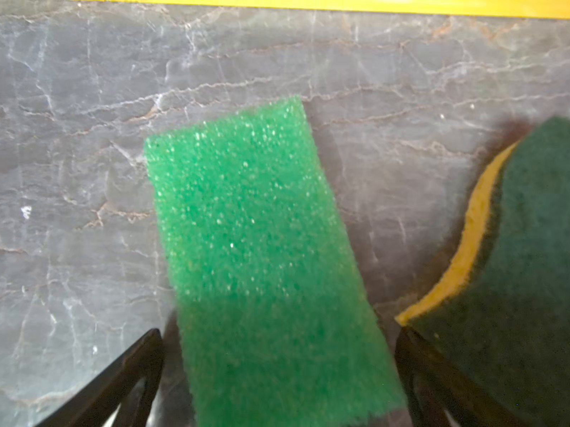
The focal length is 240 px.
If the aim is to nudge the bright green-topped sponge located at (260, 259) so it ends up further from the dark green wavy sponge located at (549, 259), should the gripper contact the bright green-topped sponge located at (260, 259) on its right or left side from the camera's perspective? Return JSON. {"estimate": "right"}
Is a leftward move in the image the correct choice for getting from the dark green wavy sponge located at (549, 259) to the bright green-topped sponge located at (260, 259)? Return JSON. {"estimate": "yes"}
